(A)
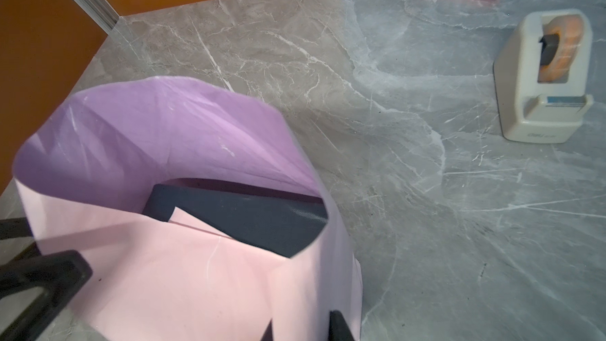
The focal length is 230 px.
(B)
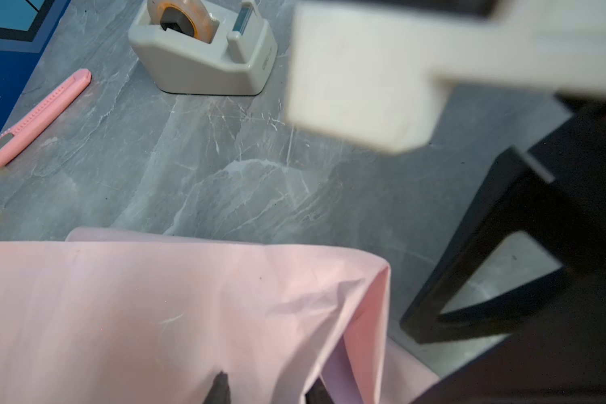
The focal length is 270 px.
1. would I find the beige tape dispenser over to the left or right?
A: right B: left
B: left
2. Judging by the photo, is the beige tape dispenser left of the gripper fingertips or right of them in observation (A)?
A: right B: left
A: right
